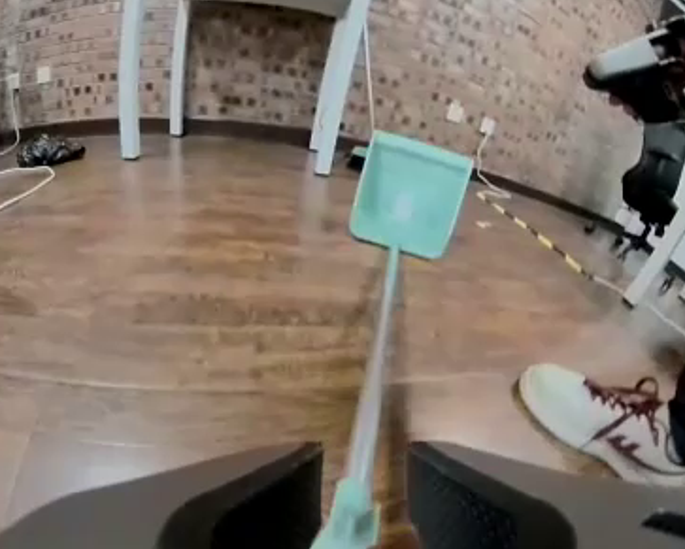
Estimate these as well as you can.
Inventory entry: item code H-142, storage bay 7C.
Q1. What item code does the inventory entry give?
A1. The item code is H-142.

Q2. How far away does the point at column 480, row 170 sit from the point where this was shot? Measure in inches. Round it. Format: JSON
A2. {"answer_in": 69}

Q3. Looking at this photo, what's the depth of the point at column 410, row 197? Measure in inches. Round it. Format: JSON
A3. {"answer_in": 26}

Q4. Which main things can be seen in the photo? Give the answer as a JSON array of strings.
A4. ["teal tool with a flat square head and long handle", "white shoe with dark red laces", "white table legs", "brick-patterned wall", "black plastic bag", "white cables", "yellow and black striped strip", "dark gripper jaws"]

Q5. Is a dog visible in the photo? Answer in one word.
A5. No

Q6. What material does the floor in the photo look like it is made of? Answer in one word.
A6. Wood

